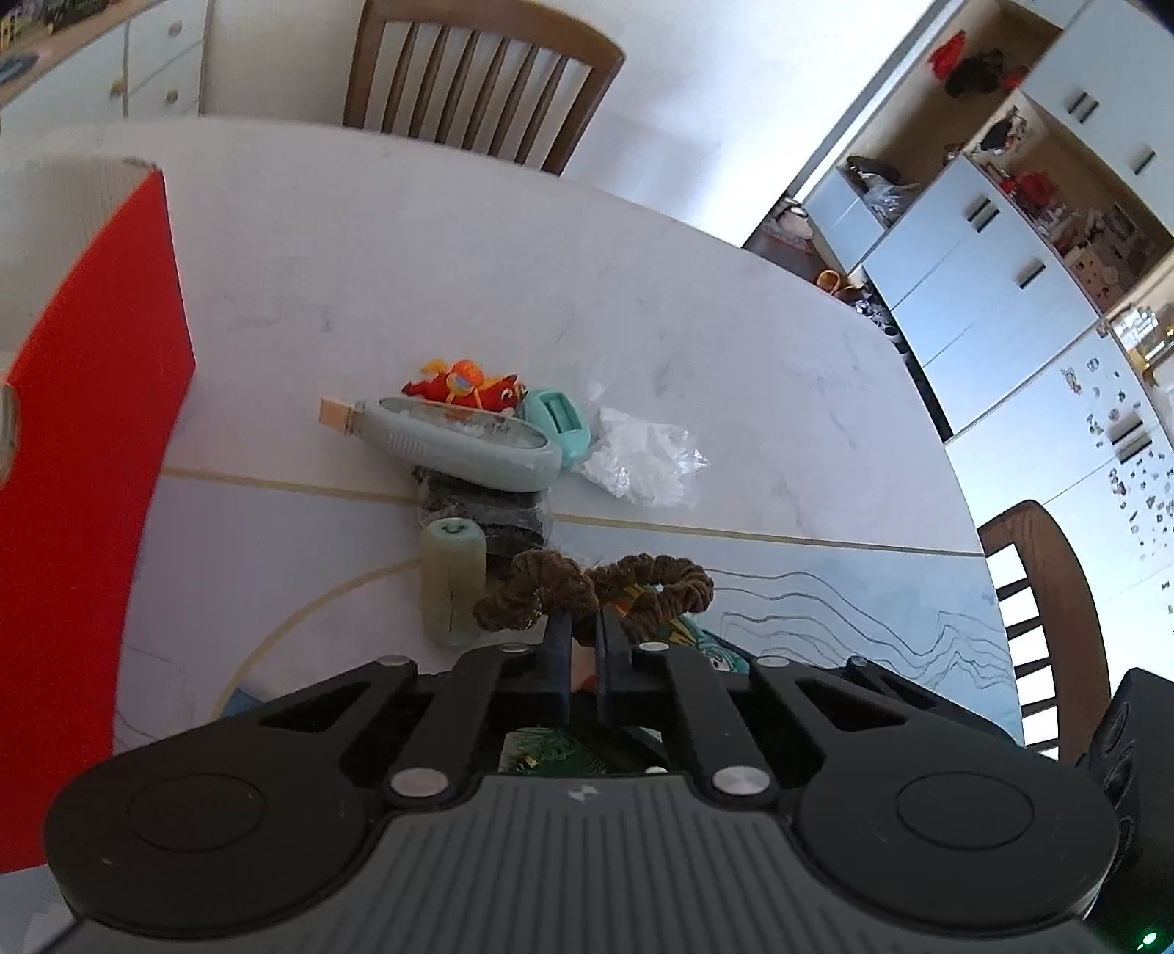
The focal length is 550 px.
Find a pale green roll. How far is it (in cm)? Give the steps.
Pixel: (454, 541)
Edge pixels: (421, 581), (485, 581)
Size in pixels = 485 - 421 = 64 px
Actual size: about 2.2 cm
Depth = focal length * actual size / size in pixels = 550 * 2.2 / 64 = 18.9 cm
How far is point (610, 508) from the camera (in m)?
0.262
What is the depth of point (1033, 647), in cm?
52.2
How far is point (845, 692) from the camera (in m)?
0.079
